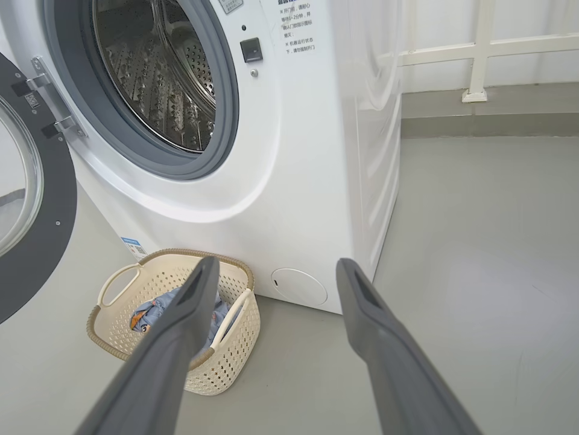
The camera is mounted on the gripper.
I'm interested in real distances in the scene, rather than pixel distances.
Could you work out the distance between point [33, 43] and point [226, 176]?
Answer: 0.364 meters
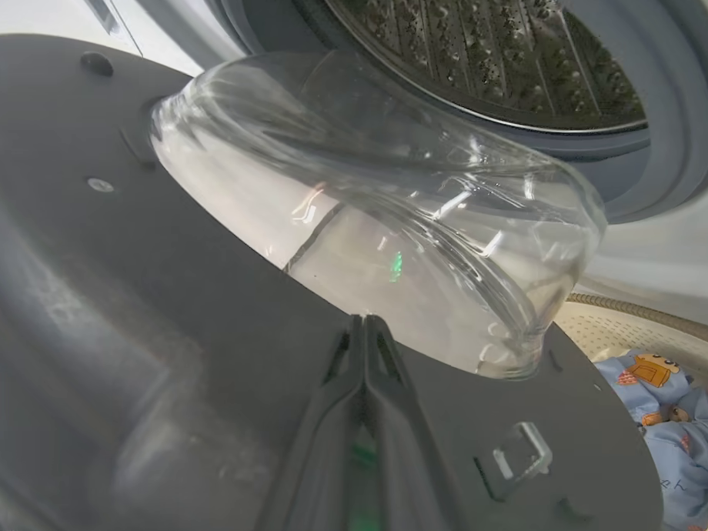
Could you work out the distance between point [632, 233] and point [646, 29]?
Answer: 0.223 meters
